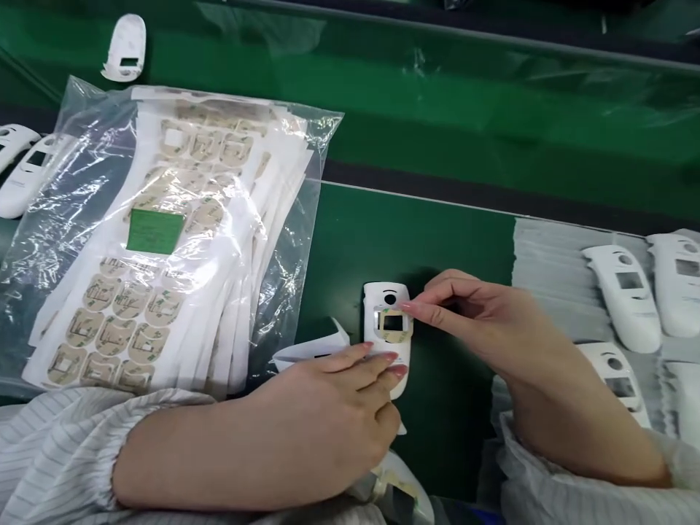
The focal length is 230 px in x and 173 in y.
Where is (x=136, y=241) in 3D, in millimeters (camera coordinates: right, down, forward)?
(-191, -25, 163)

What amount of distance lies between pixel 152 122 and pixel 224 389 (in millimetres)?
341

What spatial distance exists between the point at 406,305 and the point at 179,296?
0.195 metres

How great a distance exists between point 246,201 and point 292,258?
0.285ft

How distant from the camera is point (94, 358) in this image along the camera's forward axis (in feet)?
0.480

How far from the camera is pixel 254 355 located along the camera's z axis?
0.201 m

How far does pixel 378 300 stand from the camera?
0.230m

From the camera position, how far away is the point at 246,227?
198 millimetres

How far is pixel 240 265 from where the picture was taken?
0.195 m

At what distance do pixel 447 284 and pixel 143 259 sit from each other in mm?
268

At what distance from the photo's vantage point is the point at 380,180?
0.861 ft

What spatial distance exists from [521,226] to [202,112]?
35.9 cm

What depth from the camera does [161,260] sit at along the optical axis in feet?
0.558

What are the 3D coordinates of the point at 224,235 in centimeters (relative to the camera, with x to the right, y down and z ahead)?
(-11.3, -3.3, 18.6)

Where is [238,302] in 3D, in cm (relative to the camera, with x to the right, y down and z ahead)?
(-10.1, 4.9, 19.2)

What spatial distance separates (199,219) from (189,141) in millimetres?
108

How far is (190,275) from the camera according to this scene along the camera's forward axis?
0.572 feet

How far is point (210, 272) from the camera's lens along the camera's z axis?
0.595 ft
